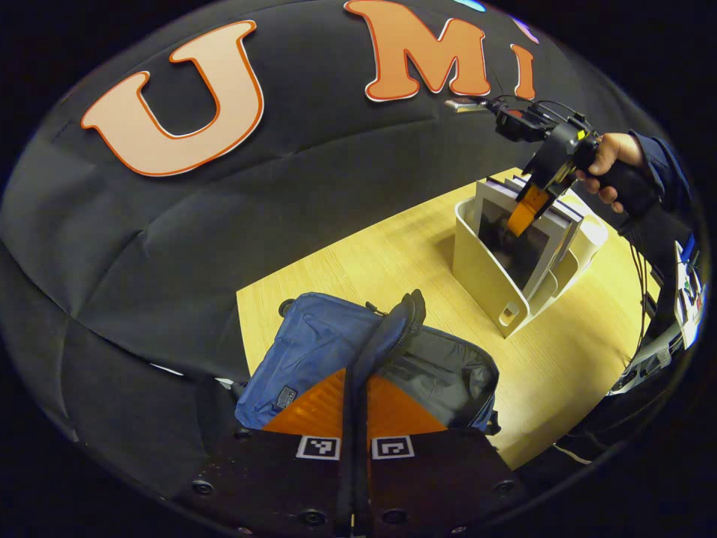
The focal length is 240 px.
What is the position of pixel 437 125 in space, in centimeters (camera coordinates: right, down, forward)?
(19.3, -38.9, 45.6)

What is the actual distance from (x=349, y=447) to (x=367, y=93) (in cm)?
49.7

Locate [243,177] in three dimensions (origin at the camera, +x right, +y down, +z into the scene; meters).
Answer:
(-0.214, -0.198, 0.384)

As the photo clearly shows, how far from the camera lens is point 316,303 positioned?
42.4 centimetres

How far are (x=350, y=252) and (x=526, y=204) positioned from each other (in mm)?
455

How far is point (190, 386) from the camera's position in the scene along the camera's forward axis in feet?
1.545

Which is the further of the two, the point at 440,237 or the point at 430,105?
the point at 440,237

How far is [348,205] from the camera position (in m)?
0.563

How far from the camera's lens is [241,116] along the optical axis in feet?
0.875

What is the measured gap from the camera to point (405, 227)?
25.73 inches

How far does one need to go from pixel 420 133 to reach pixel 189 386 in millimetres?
958

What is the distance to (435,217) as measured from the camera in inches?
25.96

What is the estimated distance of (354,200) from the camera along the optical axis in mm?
558

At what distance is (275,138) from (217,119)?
0.113m

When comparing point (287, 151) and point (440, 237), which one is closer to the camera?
point (287, 151)

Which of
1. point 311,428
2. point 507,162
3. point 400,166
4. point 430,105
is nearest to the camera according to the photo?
point 311,428

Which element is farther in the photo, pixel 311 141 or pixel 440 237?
pixel 440 237

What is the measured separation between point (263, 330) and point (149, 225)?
0.383 m

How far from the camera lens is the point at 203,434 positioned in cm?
35.9

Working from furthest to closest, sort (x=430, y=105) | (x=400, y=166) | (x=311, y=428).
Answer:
(x=400, y=166)
(x=430, y=105)
(x=311, y=428)

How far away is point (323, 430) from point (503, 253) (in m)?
0.423

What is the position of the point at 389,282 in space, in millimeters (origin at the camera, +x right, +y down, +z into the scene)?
(72, 36, 551)

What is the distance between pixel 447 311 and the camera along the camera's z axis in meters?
0.470
